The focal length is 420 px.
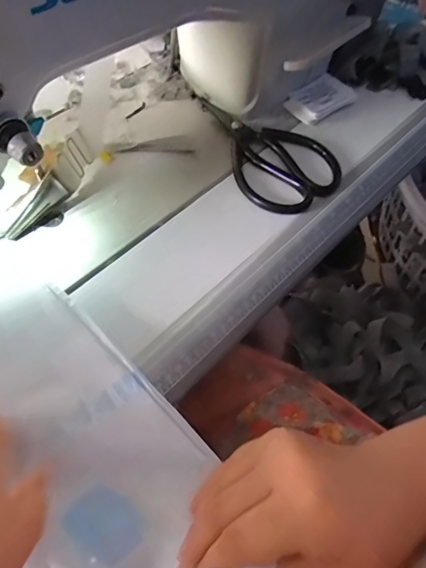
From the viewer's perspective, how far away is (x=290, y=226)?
0.394 m

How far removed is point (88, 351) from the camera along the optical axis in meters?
0.307

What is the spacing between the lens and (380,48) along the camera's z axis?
501 millimetres

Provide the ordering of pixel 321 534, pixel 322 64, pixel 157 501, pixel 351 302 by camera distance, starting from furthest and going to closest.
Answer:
pixel 351 302 → pixel 322 64 → pixel 157 501 → pixel 321 534

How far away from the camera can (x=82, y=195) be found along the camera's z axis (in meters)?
0.398

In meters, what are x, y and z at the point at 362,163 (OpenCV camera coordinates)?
(0.156, -0.126, 0.441)

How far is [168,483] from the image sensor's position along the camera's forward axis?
0.255 metres

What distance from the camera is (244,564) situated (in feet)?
0.641

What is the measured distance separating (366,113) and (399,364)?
1.179 feet

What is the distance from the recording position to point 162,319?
34.5cm

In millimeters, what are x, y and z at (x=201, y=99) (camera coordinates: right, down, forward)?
(-12, -204, 467)

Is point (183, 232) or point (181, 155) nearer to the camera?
point (183, 232)

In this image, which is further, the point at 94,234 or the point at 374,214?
the point at 374,214

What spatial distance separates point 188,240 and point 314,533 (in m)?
0.251

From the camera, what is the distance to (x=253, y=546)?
7.79 inches

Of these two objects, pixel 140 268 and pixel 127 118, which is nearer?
pixel 140 268

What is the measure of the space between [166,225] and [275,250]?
101mm

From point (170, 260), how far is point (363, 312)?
1.383 ft

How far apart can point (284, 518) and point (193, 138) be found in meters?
0.359

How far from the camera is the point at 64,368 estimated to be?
0.301 meters

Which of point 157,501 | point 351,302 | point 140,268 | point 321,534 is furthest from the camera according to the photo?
point 351,302

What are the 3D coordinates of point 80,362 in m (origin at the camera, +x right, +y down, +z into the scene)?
(-0.095, 0.056, 0.303)

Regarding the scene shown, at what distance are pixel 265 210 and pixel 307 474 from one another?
0.248m
